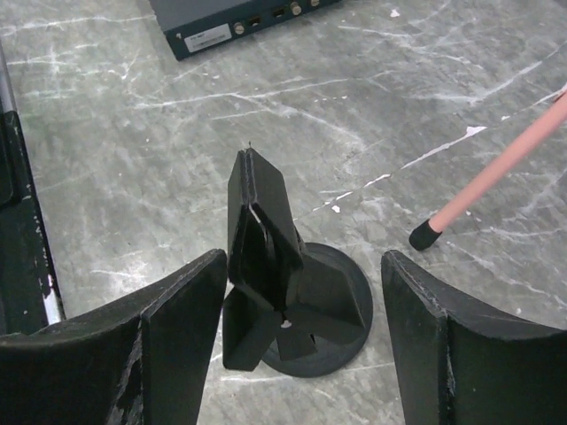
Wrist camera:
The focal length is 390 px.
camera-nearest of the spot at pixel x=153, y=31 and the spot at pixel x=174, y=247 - The spot at pixel x=174, y=247.
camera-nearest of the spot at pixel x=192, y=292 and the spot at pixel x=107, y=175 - The spot at pixel x=192, y=292.
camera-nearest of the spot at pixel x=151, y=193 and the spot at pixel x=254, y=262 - The spot at pixel x=254, y=262.
